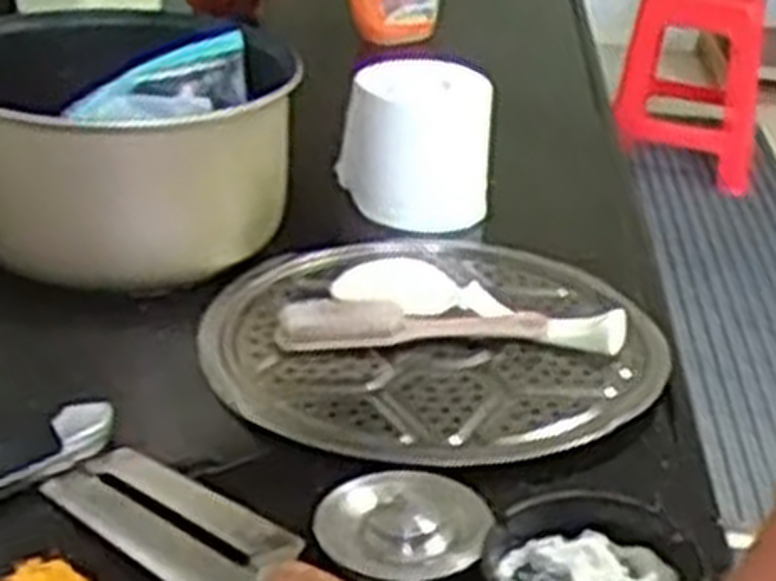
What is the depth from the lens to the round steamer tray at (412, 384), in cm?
81.3
